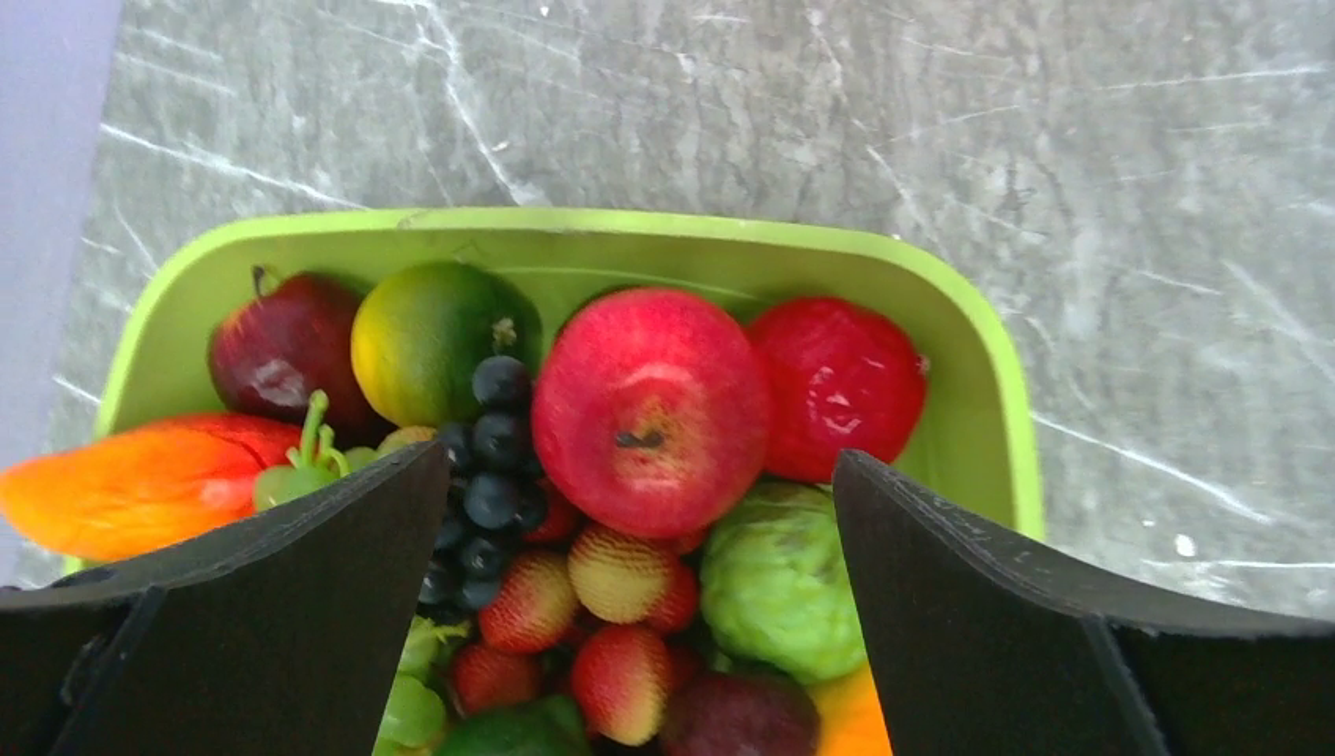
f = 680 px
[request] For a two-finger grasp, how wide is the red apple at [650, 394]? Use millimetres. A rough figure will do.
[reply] 71 mm
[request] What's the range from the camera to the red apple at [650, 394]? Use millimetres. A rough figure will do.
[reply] 196 mm
